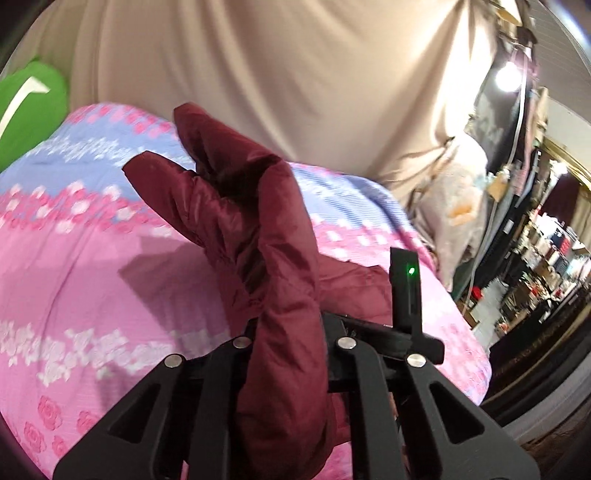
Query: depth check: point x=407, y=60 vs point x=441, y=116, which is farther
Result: point x=441, y=116
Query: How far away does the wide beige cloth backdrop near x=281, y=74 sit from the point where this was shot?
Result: 48.5 cm
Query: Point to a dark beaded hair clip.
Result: no dark beaded hair clip visible
